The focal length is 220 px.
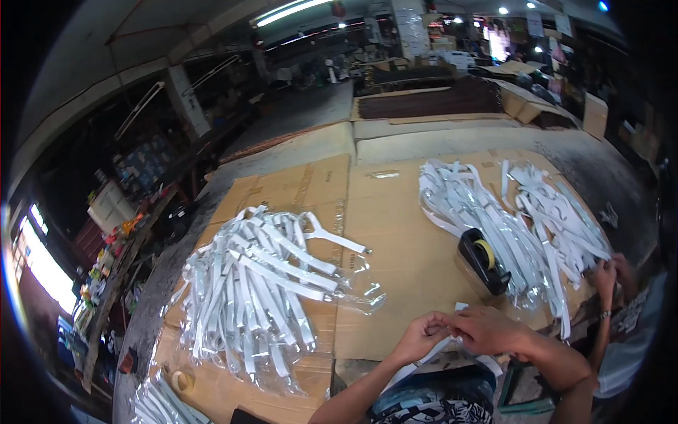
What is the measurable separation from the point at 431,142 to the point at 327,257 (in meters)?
0.80

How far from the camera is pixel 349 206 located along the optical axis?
836mm

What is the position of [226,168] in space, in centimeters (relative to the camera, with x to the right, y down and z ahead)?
(-92.8, -37.8, 153.6)

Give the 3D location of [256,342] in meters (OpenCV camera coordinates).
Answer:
(-0.233, 0.343, 0.484)

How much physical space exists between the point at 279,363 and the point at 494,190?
0.91 m

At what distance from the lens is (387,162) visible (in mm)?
984

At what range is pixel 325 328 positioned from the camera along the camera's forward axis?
505 mm

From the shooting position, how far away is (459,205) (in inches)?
25.24

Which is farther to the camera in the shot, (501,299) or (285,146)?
(285,146)

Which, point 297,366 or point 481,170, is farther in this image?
point 481,170

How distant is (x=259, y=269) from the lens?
63.3cm

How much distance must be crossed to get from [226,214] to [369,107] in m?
1.28

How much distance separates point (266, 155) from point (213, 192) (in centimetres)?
47.4

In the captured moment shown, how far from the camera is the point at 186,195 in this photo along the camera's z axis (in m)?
1.67

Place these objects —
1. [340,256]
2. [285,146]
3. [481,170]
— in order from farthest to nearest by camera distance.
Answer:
[285,146] > [481,170] > [340,256]

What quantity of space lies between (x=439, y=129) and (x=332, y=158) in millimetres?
662

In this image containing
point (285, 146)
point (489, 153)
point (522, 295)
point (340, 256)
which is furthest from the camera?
point (285, 146)

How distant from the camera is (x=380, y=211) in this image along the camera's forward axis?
0.76 meters

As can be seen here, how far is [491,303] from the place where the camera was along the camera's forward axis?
41.6cm

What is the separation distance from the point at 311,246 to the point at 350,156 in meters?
0.59

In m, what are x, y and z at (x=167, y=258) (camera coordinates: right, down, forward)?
(-0.979, 0.237, 0.901)

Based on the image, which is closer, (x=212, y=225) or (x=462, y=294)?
(x=462, y=294)

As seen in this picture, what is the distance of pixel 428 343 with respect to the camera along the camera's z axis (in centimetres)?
29.8
